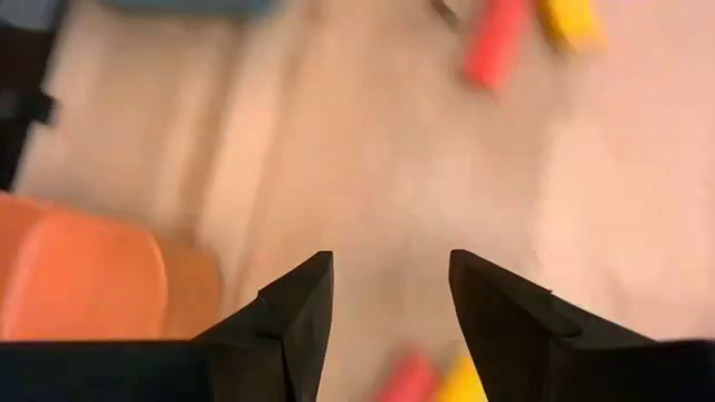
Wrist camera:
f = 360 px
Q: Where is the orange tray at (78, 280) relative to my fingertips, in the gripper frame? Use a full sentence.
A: It's 20.4 cm to the left, 8.1 cm down and 11.4 cm forward in the gripper's frame.
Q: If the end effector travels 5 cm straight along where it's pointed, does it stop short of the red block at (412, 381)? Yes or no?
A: Yes.
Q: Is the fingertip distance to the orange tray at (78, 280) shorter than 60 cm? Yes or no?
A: Yes.
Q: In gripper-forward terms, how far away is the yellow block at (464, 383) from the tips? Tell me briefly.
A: 6.7 cm forward.
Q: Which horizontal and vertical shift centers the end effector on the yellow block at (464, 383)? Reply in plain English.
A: 5.2 cm to the right and 12.1 cm down in the end effector's frame.
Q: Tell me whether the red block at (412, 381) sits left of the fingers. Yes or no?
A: No.
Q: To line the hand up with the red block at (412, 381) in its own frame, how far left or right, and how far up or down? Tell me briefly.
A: Shift 2.2 cm to the right and 12.6 cm down.
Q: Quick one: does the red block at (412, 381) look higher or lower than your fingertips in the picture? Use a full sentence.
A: In the picture, the red block at (412, 381) appears lower than the fingertips.
